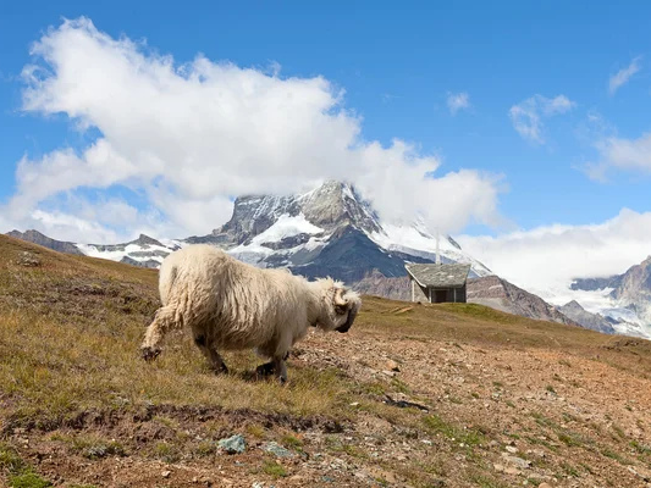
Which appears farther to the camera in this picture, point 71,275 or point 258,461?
point 71,275

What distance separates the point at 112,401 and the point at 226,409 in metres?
1.80

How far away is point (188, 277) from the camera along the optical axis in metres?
12.4

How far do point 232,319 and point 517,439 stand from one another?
7.40m

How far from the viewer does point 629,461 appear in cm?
1516

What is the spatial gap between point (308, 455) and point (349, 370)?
7942mm

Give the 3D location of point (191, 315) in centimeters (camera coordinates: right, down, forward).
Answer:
(-279, 149, 1233)

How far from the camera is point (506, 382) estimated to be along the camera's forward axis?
21547 millimetres

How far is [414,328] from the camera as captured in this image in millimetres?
42721

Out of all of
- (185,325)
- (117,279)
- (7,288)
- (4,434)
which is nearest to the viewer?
(4,434)

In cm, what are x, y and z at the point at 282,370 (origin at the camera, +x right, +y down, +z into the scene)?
(-97, 288, 1349)

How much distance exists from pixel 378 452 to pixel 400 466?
2.14ft

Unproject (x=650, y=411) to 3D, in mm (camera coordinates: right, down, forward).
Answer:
(12138, 6280, 21979)

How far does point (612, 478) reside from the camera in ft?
43.4

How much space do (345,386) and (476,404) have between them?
14.9ft

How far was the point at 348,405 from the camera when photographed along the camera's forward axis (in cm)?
1264

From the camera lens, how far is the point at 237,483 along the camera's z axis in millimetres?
7479

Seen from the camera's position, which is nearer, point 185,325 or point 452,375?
point 185,325

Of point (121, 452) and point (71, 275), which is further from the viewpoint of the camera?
point (71, 275)

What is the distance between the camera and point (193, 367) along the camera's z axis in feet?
41.5

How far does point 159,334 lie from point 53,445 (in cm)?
481

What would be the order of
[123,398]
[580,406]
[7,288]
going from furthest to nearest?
[580,406] > [7,288] > [123,398]

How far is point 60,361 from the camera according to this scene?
10426 mm
